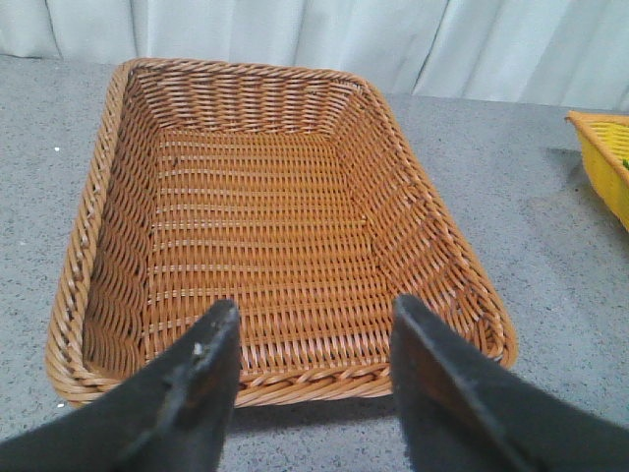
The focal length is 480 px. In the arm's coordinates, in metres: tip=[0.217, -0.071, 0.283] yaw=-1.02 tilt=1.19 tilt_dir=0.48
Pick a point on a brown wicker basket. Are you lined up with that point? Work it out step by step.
Brown wicker basket: pixel (267, 187)
Where the gripper would land if it went straight down: below the picture
Gap right in the picture: about -0.004 m
Gap up in the picture: about 0.259 m
Picture right, in the arm's axes = (cos(yaw), sin(yaw)) = (cos(-1.02), sin(-1.02)) = (0.523, -0.852)
Picture up, in the arm's axes = (-sin(yaw), cos(yaw)) = (0.852, 0.523)
Move = gap right * picture right + gap up * picture up = -0.004 * (0.523, -0.852) + 0.259 * (0.852, 0.523) = (0.219, 0.139) m
Target = tip + move = (0.217, -0.071) + (0.219, 0.139) = (0.436, 0.068) m
Length of the move = sqrt(0.219^2 + 0.139^2) = 0.259 m
Lined up (within 0.02 m)? 0.259 >= 0.02, so no
